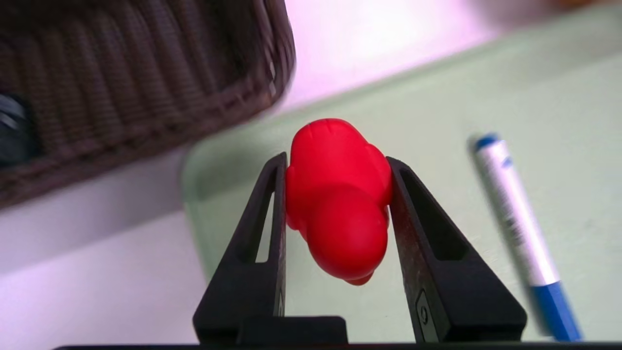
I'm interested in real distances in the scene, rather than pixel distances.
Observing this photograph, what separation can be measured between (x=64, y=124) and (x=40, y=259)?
0.343 ft

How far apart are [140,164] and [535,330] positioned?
0.316 meters

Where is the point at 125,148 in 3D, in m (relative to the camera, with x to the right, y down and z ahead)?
(-0.088, -0.013, 0.149)

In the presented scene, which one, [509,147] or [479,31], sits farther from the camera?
[479,31]

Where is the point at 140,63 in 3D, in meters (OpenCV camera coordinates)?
(-0.137, -0.091, 0.251)

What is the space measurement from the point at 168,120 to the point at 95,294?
6.47 inches

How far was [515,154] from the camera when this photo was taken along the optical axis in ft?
0.787

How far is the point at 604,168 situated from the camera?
23.6 centimetres

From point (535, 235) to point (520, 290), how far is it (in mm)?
42

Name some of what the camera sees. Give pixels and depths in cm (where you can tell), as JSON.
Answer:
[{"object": "dark basket", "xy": [121, 97], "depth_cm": 24.5}, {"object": "red toy", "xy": [340, 199]}]

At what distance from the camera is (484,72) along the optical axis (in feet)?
0.833

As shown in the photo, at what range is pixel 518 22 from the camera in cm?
26.4

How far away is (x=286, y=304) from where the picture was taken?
224mm

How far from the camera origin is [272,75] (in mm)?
155

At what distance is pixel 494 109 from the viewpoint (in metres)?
0.248

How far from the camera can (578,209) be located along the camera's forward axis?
0.231 m

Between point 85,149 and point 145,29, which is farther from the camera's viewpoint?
point 145,29

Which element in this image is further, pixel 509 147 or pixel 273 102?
pixel 509 147
